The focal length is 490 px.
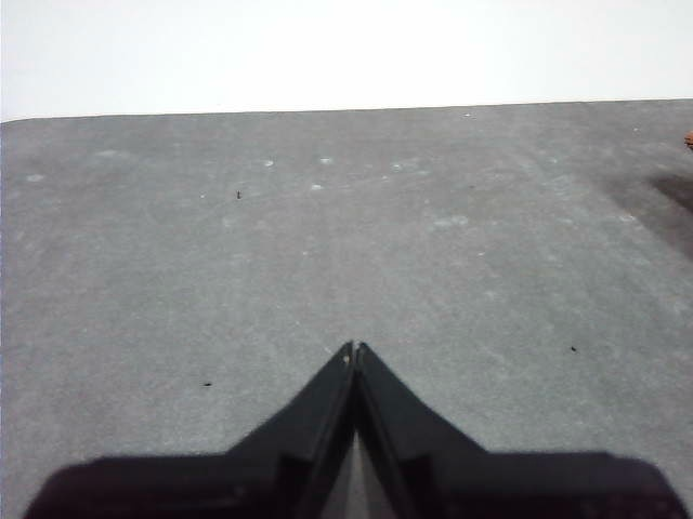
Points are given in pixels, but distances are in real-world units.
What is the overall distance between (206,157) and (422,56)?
344 mm

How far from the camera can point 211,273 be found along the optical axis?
1.180ft

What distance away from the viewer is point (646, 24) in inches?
28.28

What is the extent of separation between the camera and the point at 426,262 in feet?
1.242

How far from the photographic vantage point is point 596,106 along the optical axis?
738mm

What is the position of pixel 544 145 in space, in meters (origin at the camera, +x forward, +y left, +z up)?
(0.597, -0.229, 0.139)

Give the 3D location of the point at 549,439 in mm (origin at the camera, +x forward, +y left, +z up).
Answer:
(246, -97, -89)

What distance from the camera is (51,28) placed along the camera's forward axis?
0.603 metres

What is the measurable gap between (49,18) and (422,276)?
571 mm

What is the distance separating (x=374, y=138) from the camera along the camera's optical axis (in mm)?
610

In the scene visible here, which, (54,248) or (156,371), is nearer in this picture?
(156,371)

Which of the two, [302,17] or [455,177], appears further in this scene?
[302,17]

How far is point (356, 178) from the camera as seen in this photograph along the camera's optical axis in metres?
0.508

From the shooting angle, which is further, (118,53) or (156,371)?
(118,53)

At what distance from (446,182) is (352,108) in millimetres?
271

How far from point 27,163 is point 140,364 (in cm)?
36.9

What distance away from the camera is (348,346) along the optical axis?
0.134 m

